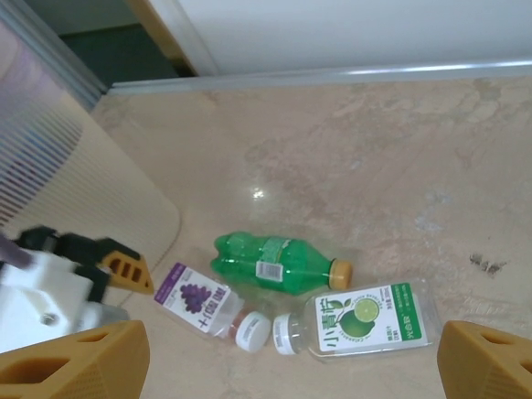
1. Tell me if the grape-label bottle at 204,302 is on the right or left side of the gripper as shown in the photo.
left
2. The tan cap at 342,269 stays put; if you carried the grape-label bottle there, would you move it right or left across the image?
right
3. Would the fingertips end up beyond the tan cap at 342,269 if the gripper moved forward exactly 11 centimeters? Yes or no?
no
